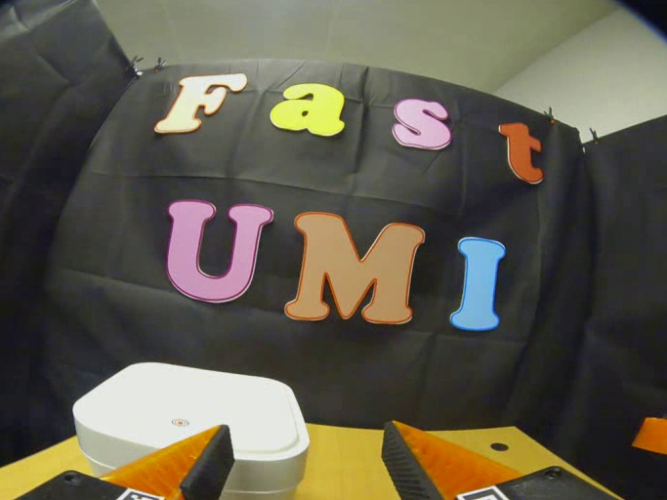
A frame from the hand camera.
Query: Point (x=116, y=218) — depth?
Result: 74.7 cm
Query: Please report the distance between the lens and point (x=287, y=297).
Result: 75.6 cm
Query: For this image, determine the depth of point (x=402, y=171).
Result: 82.6 cm
